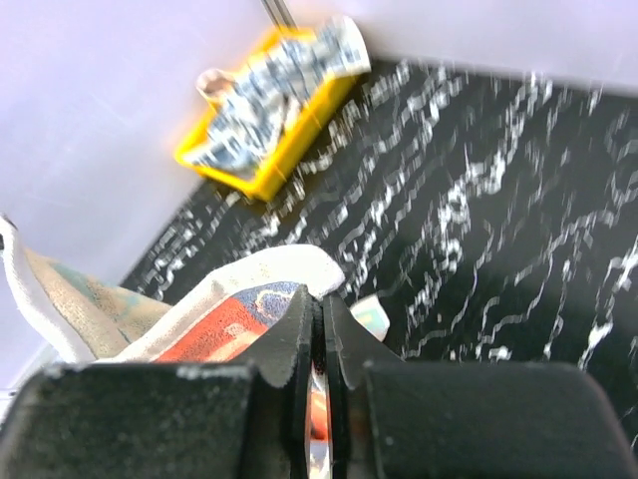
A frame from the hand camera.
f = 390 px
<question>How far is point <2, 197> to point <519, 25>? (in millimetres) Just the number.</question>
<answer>832</answer>
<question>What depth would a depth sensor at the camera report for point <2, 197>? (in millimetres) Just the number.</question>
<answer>617</answer>
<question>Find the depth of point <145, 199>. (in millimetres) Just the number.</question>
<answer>793</answer>
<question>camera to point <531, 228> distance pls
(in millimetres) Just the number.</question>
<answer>502</answer>
